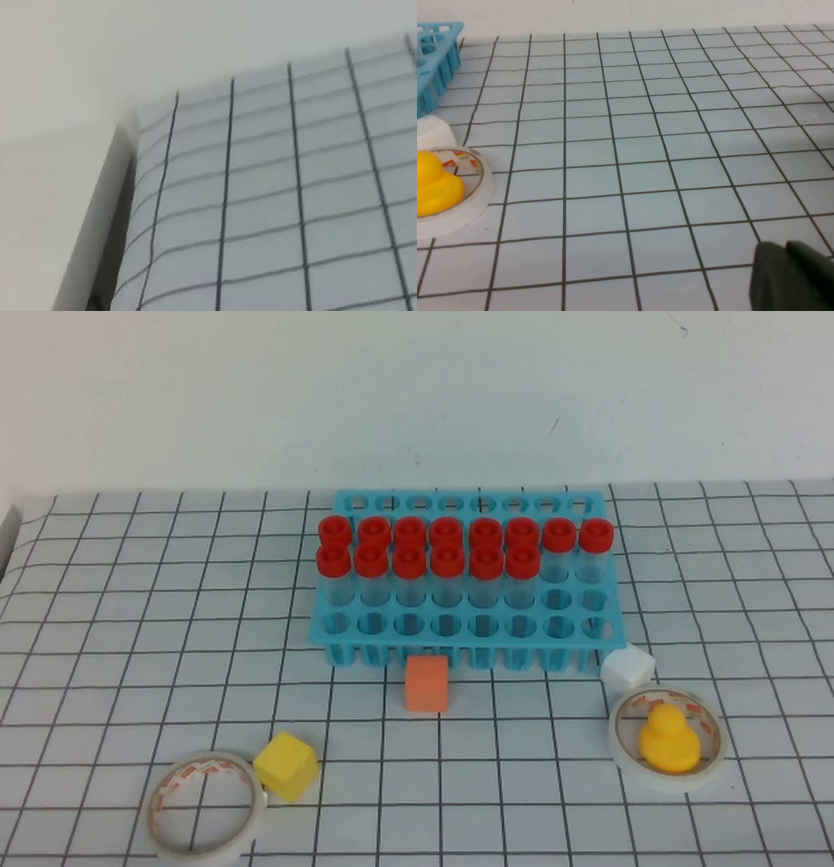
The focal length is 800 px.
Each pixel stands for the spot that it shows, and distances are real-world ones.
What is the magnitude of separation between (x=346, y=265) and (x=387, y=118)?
0.150 metres

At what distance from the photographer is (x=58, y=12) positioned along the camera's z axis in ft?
1.960

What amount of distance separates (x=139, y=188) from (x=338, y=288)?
0.188m

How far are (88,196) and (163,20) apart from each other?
0.142 m

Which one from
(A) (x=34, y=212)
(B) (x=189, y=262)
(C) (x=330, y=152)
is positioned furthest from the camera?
(A) (x=34, y=212)

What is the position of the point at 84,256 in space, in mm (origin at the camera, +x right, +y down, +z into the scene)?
(-77, 64, 510)

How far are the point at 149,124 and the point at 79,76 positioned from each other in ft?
0.218

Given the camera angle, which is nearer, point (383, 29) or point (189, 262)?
point (189, 262)

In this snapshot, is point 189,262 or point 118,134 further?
point 118,134

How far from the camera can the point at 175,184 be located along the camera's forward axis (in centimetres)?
51.3

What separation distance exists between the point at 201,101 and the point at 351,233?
228mm

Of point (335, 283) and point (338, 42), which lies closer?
point (335, 283)

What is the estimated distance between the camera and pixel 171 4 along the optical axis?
58.8cm

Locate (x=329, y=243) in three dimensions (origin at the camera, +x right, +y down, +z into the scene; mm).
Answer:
(63, 46, 411)

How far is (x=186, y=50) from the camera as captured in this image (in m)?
0.605

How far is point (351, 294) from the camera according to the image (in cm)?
37.1

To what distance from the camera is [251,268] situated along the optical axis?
1.356ft

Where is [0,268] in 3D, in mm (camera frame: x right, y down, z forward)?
(-127, 70, 504)

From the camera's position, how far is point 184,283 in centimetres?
41.9

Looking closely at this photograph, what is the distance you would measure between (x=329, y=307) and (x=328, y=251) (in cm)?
4.4

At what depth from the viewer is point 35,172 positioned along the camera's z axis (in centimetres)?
61.1

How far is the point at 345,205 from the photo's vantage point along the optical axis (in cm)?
43.7

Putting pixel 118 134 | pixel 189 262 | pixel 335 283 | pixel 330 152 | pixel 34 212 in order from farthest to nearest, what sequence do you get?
1. pixel 118 134
2. pixel 34 212
3. pixel 330 152
4. pixel 189 262
5. pixel 335 283
